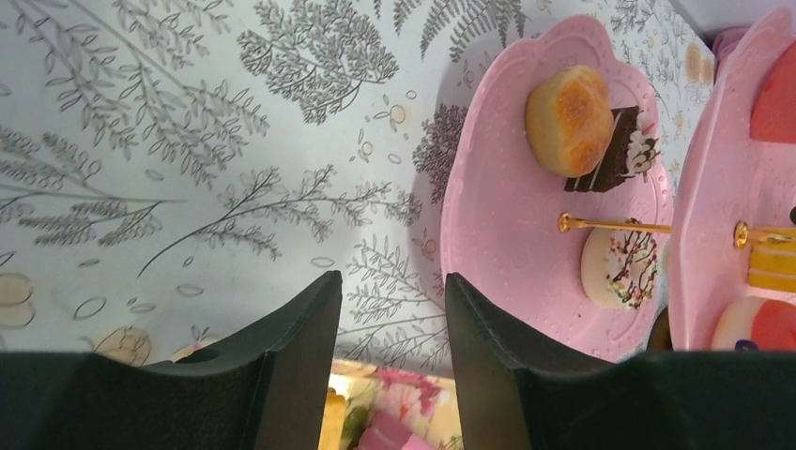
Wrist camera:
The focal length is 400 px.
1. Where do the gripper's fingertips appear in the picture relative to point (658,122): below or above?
Below.
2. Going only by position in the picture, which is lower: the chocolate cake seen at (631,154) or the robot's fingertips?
The robot's fingertips.
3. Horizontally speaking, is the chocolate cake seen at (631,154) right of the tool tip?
Yes.
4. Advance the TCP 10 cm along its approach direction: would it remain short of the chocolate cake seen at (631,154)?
Yes.
